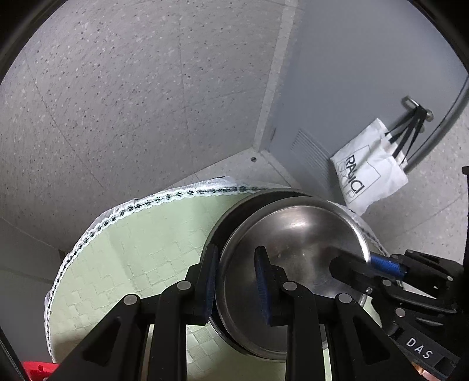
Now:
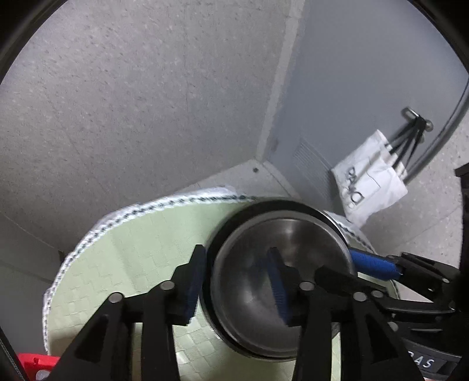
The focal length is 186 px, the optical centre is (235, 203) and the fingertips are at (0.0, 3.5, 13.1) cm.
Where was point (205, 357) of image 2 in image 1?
[210, 356]
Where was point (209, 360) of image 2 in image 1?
[214, 359]
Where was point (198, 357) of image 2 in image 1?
[202, 356]
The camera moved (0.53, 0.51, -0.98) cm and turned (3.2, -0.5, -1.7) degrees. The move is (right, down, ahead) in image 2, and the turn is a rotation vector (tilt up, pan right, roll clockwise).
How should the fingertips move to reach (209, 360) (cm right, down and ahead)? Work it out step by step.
Match in image 1: (214, 359)
Lens distortion: too large to triangulate
Depth by eye ≈ 18.6 cm
Right of the camera ≈ -3.5 cm
Down from the camera ≈ 21.9 cm
Offset = (right, down, depth) - fingertips = (-3.5, 21.9, 18.6) - (0.0, 3.5, 13.1) = (-3.5, 18.4, 5.5) cm
If I closed now, would that point be between the fingertips? no
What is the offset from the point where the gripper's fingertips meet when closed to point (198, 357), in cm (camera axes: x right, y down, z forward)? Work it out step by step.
Match in image 1: (202, 356)
Lens distortion: too large to triangulate
Depth by eye ≈ 18.6 cm
Right of the camera ≈ -5.1 cm
Down from the camera ≈ 21.4 cm
Offset = (right, down, depth) - fingertips = (-5.1, 21.4, 18.6) - (0.0, 3.5, 13.1) = (-5.1, 17.9, 5.5) cm
If I closed now, would that point be between the fingertips? no
